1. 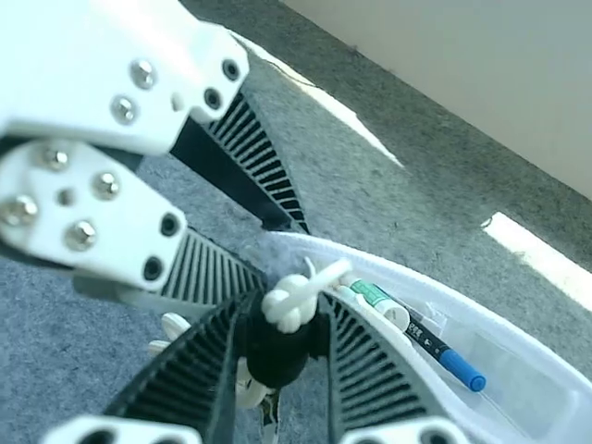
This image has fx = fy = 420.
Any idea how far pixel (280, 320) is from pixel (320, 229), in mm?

266

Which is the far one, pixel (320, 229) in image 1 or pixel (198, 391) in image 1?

pixel (320, 229) in image 1

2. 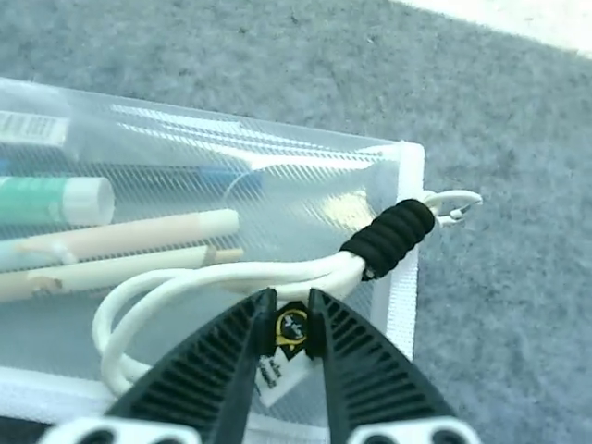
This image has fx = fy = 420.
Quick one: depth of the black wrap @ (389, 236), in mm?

148

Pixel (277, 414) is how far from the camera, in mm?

144

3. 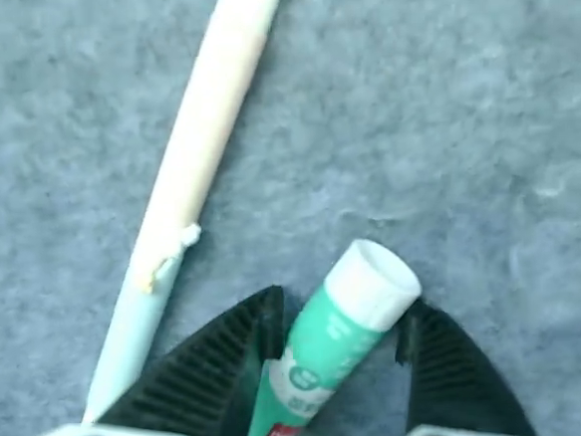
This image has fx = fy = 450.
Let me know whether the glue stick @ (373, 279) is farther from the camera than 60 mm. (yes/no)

yes

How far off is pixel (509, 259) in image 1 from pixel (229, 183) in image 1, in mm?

354

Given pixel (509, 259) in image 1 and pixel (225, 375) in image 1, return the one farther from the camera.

pixel (509, 259) in image 1

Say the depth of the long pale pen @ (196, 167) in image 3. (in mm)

106

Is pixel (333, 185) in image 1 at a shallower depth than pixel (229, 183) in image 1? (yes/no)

no

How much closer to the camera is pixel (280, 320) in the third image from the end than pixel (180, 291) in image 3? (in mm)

28

